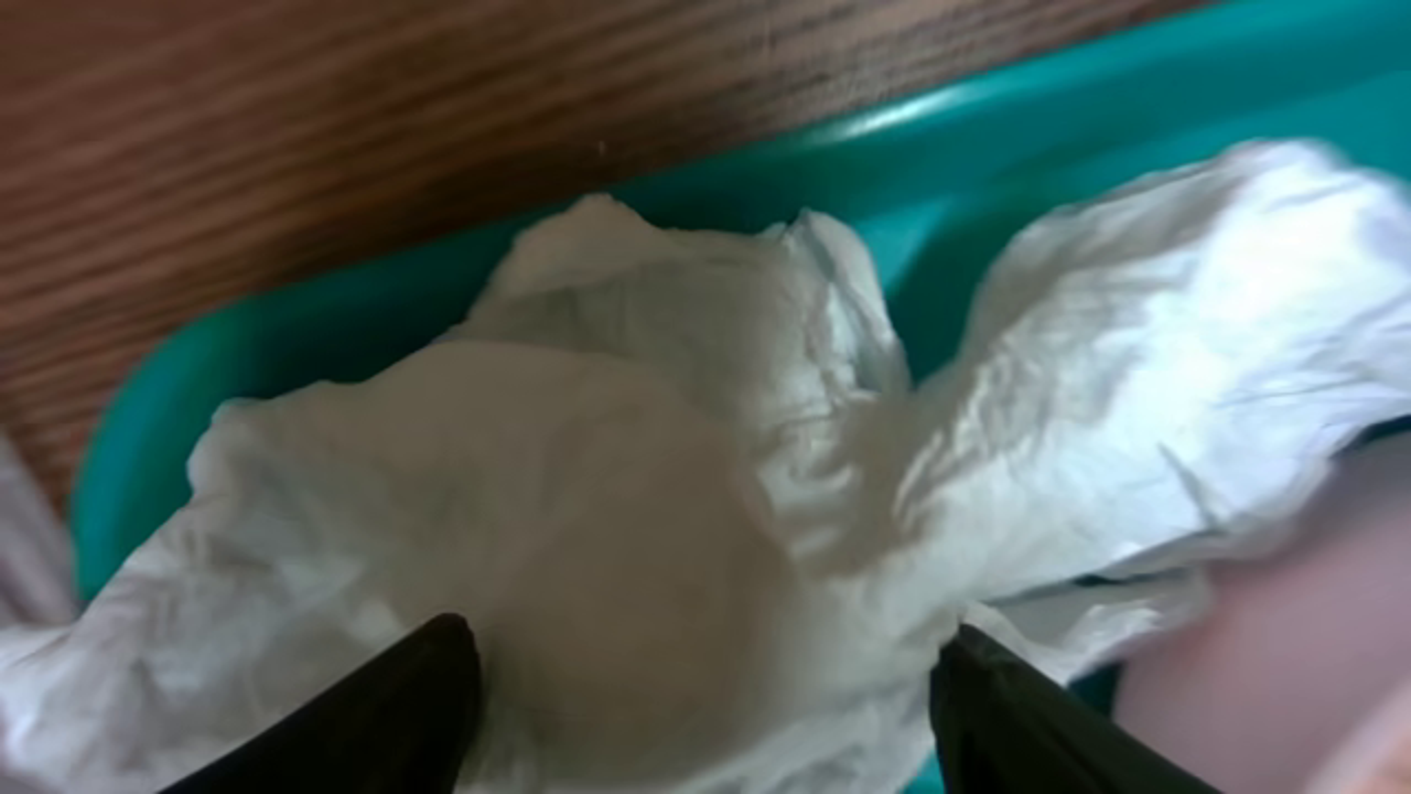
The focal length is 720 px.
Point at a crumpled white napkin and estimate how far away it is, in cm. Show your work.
Pixel: (728, 462)
Edge pixels: (144, 543), (1344, 446)
Size in the image = √((1344 - 144)² + (543 - 446)²) = 1204 px
Physical size ≈ 16.2 cm
Distance = focal length × physical size / size in the image = 720 × 16.2 / 1204 = 9.7 cm
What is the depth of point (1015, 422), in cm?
8.3
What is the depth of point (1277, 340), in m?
0.081
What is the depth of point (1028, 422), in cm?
8.2
